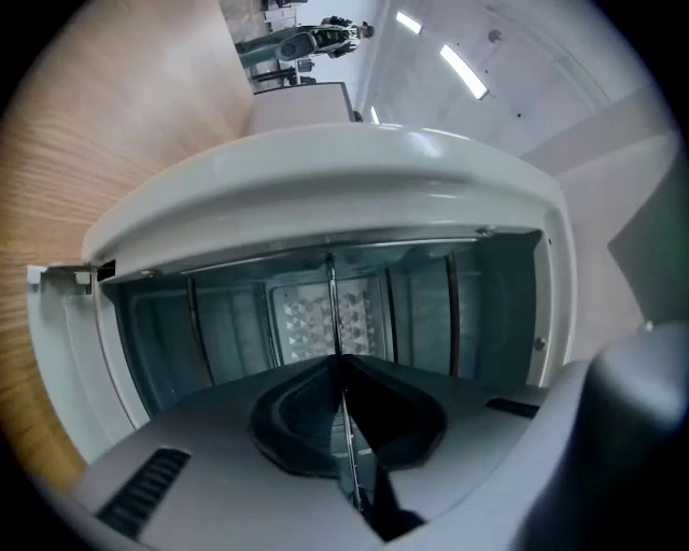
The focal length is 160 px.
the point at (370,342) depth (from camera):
259 mm
